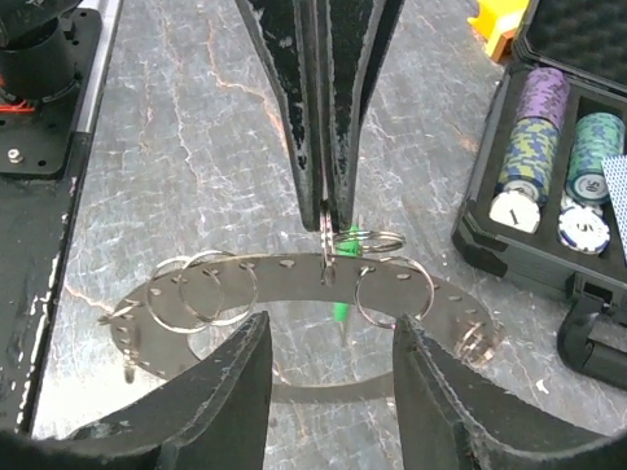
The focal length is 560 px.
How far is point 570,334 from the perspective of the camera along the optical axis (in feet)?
1.295

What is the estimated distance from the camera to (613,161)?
16.44 inches

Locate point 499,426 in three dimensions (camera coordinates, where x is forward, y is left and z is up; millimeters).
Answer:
(74, -25, -26)

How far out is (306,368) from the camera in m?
0.390

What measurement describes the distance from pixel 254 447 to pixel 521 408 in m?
0.054

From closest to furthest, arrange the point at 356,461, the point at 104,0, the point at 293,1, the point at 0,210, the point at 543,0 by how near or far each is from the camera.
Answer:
the point at 293,1 → the point at 356,461 → the point at 0,210 → the point at 543,0 → the point at 104,0

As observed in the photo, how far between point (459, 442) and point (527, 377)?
372 millimetres

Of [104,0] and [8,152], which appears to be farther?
[104,0]

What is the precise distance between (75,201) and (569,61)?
44.8cm

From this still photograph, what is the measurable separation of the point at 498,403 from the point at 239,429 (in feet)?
0.144

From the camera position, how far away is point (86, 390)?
14.64 inches

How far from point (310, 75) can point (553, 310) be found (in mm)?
379

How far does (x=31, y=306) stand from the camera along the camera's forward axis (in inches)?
15.65

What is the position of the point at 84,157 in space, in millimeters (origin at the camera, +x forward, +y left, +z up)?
(470, 187, 63)

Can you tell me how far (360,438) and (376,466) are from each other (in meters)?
0.021

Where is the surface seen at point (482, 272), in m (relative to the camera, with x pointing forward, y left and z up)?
(0.446, -0.137, -0.031)

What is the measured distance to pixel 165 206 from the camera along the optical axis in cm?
45.3

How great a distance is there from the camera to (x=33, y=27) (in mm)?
411

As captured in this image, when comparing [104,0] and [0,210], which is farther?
[104,0]

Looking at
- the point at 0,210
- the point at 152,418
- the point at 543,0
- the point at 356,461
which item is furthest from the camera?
the point at 543,0

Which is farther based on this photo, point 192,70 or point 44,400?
point 192,70

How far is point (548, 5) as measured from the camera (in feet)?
1.684

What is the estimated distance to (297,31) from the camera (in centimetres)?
11.7
